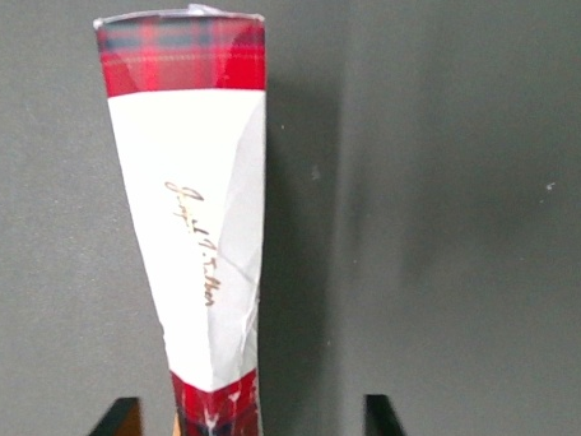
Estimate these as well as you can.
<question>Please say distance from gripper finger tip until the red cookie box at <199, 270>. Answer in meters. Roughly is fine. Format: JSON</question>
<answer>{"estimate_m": 0.06}</answer>
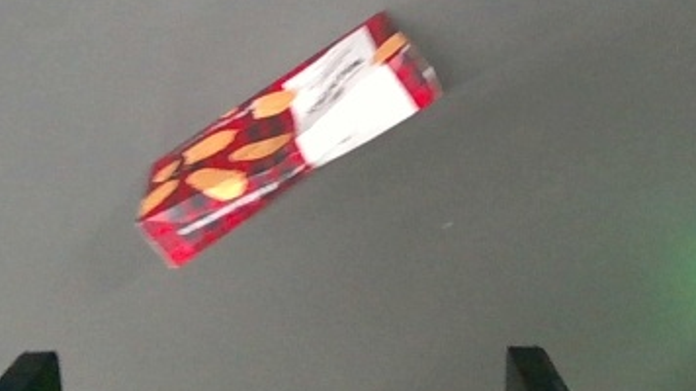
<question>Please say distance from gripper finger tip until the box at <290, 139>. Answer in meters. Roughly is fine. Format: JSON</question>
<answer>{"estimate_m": 0.34}</answer>
